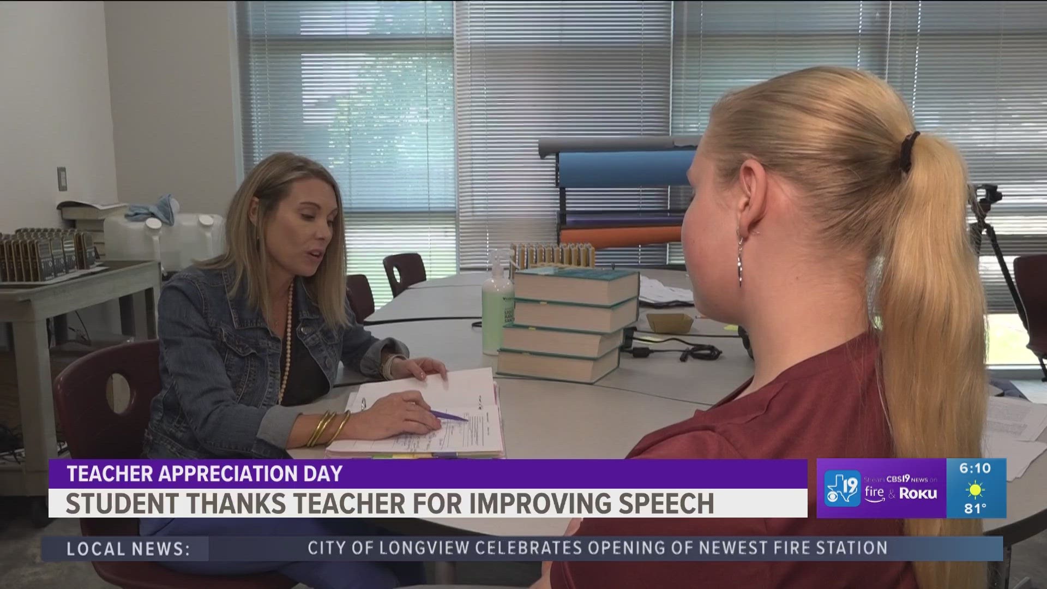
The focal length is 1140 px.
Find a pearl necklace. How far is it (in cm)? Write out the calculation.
Location: (287, 343)
Edges: (282, 402), (292, 280)
Size in the image = √((292 - 282)² + (402 - 280)²) = 122 px
Physical size ≈ 26.7 cm
Depth = focal length × physical size / size in the image = 1140 × 26.7 / 122 = 249.5 cm
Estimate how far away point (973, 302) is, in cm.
154.1
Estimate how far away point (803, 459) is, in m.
1.492
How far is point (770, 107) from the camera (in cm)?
156.7
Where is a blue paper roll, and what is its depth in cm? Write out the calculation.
Location: (625, 169)
Edges: (560, 171), (690, 166)
Size in the image = √((690 - 560)² + (171 - 166)²) = 130 px
Physical size ≈ 49.3 cm
Depth = focal length × physical size / size in the image = 1140 × 49.3 / 130 = 432.3 cm
